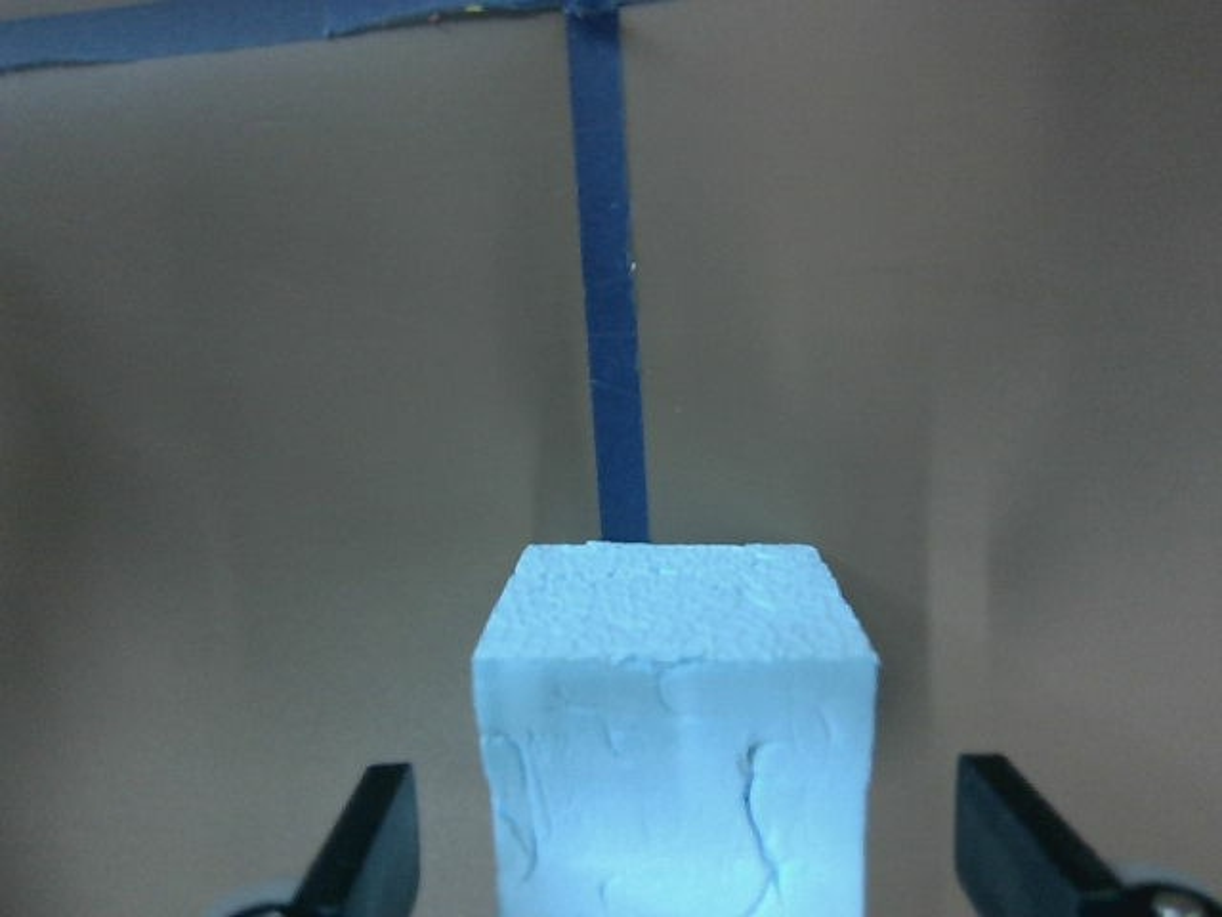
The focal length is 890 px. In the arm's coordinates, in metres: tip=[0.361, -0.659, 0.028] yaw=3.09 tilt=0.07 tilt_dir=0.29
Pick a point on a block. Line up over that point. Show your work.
Block: pixel (676, 692)
Where the gripper would land: (680, 778)
Error right in the image ≈ 0.001 m
Error up in the image ≈ 0.029 m
Image right, in the arm's axes = (cos(yaw), sin(yaw)) = (cos(3.09), sin(3.09)) = (-0.999, 0.052)
Image up, in the arm's axes = (-sin(yaw), cos(yaw)) = (-0.052, -0.999)
Move = error right · image right + error up · image up = 0.001 · (-0.999, 0.052) + 0.029 · (-0.052, -0.999) = (-0.003, -0.029) m
Target = tip + move = (0.361, -0.659) + (-0.003, -0.029) = (0.358, -0.688) m
Distance to move = √((-0.003)² + (-0.029)²) = 0.029 m
Lined up before the move (within 0.02 m)? 0.029 ≥ 0.02, so no
